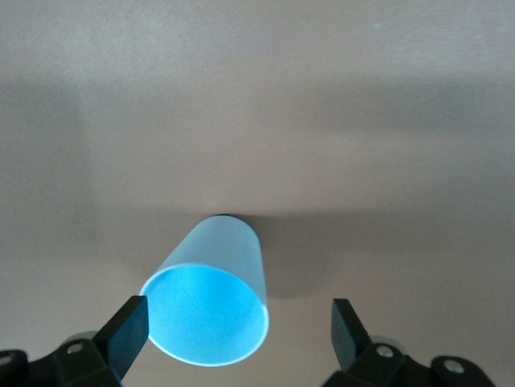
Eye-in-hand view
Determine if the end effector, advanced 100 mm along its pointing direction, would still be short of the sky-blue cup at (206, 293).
no
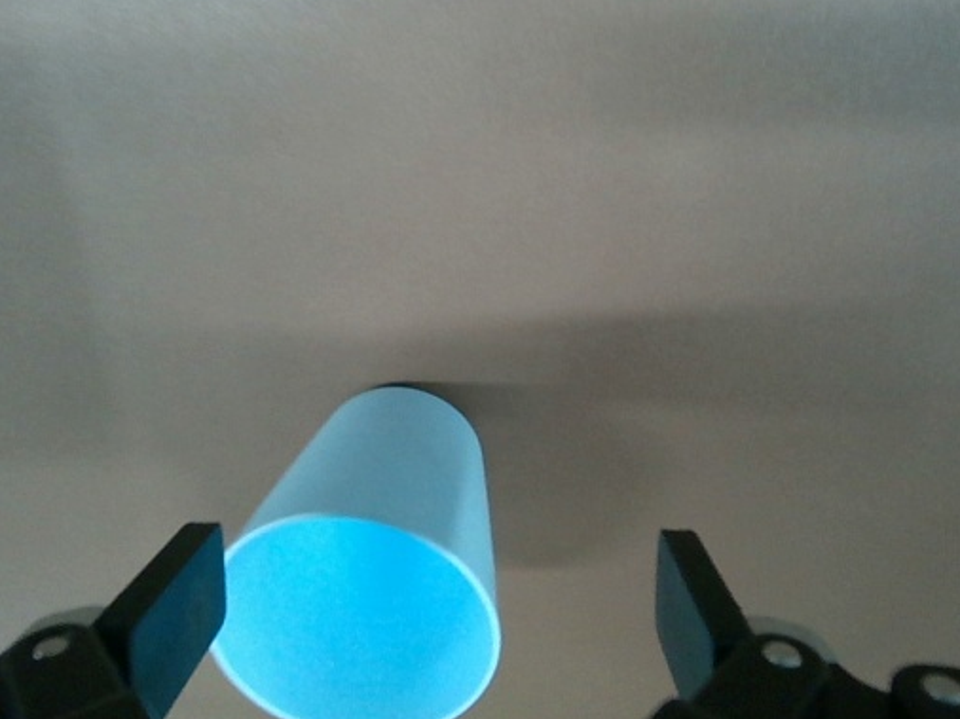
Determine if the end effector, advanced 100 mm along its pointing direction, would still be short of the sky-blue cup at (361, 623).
no
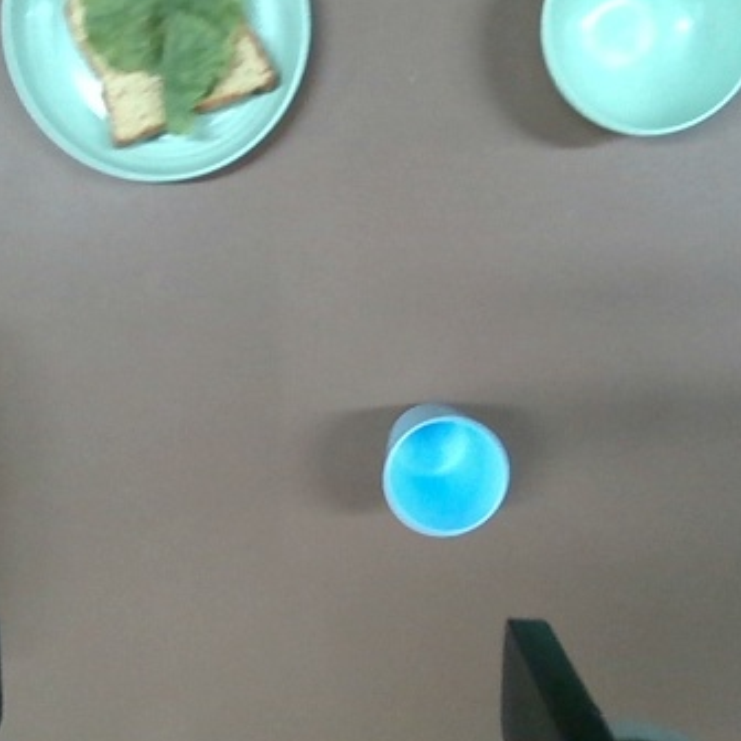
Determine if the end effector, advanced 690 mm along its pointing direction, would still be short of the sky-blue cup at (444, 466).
no
